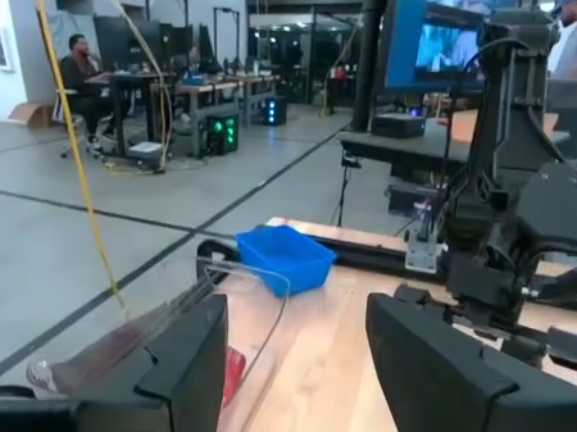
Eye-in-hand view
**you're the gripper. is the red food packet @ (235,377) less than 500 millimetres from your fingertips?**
yes

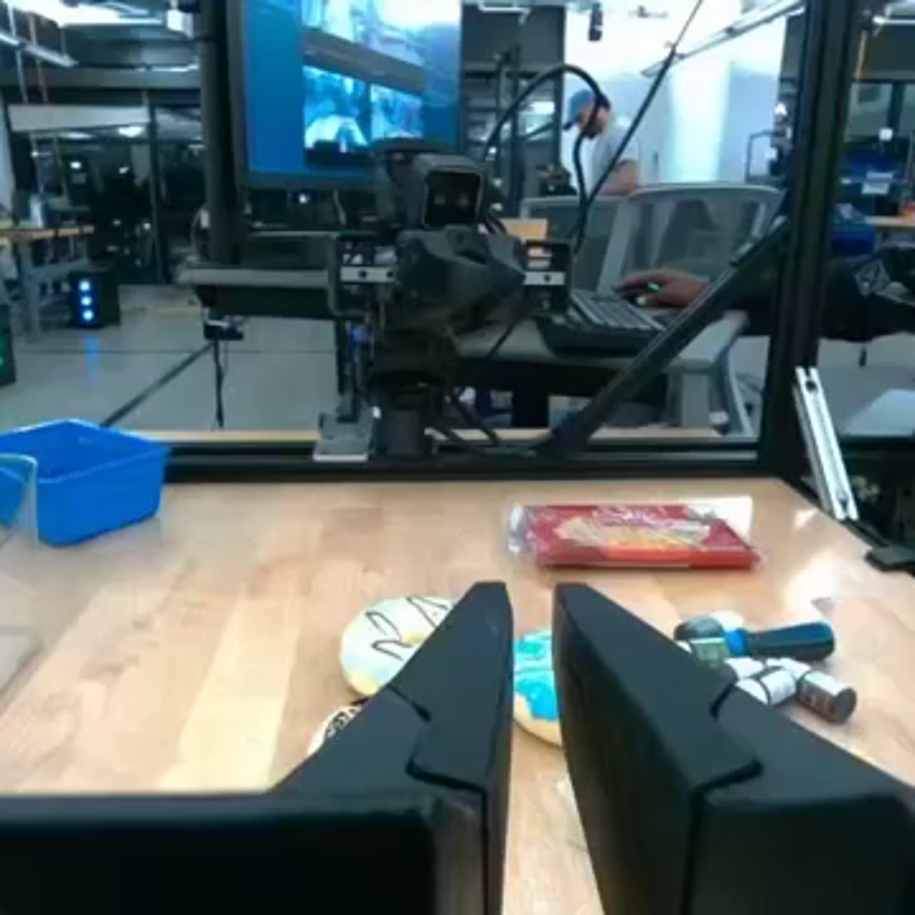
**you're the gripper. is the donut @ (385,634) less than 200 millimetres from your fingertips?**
no

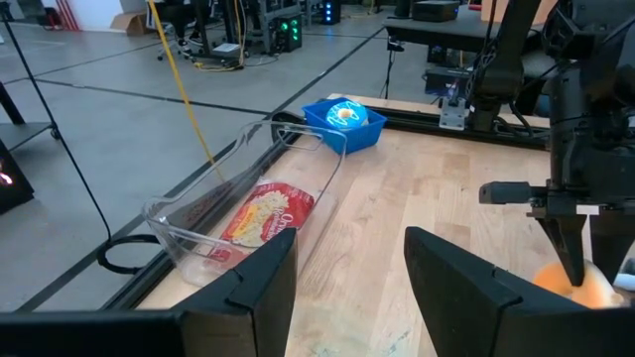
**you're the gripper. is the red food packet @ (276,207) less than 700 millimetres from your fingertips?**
yes

